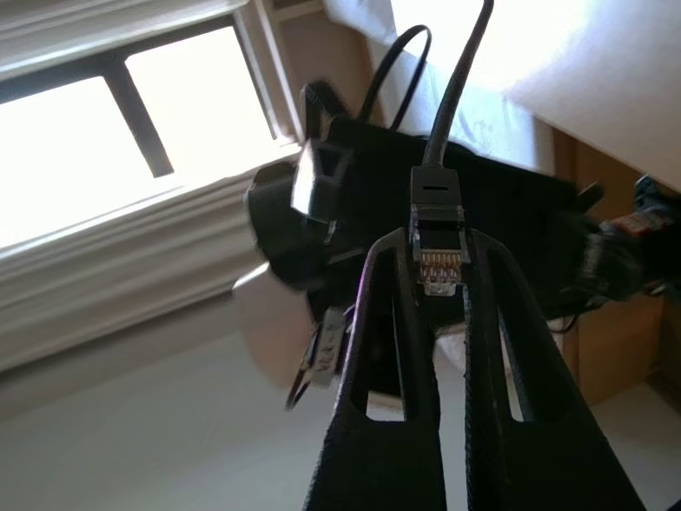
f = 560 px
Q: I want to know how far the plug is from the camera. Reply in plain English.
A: It's 0.12m away.
